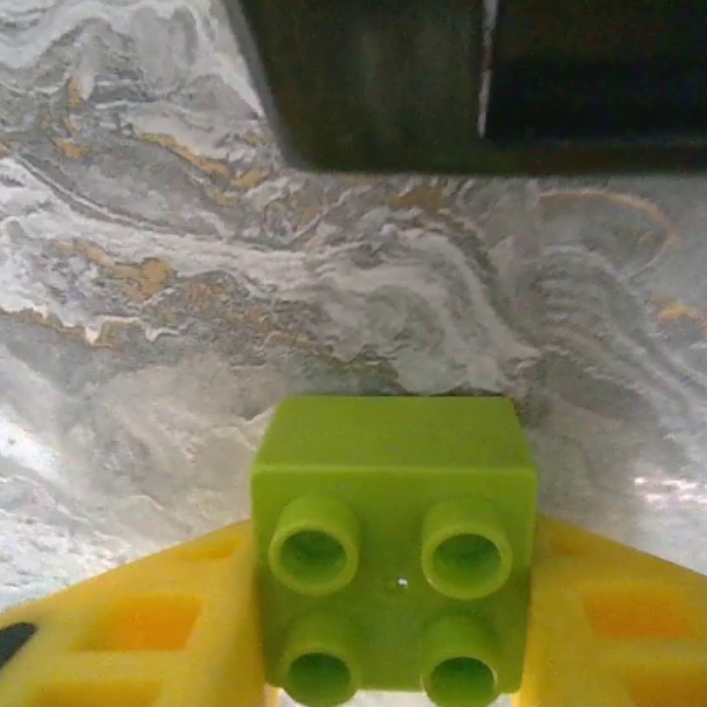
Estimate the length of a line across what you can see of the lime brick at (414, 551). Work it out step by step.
True size ≈ 3.3 cm
Edge pixels: (256, 551), (531, 551)
Size in the image = 531 − 256 = 275 px
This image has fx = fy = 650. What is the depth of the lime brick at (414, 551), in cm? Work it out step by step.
Distance = focal length × true size ÷ size in the image = 650 × 3.3 ÷ 275 = 7.8 cm
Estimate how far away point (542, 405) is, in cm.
8.8
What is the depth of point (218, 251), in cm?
8.6
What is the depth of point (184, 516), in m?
0.10
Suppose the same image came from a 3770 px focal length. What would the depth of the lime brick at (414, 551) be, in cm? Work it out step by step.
Distance = focal length × true size ÷ size in the image = 3770 × 3.3 ÷ 275 = 45.2 cm
